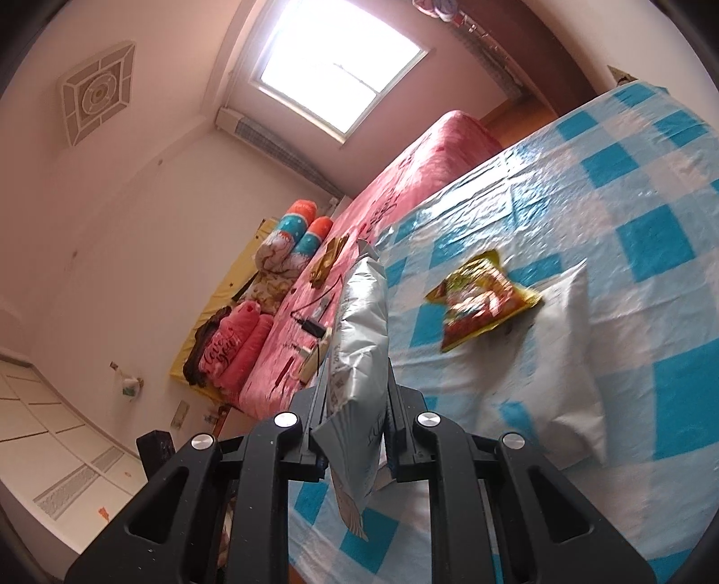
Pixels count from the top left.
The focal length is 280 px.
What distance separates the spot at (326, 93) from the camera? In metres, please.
2.326 metres.
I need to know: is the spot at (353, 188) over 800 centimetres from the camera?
Nope.
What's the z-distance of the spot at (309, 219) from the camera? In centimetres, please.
235.9 centimetres.
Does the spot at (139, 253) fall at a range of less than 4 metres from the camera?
Yep.
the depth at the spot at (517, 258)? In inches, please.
8.8 inches.
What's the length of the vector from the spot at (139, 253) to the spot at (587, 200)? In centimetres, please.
294.2 centimetres.
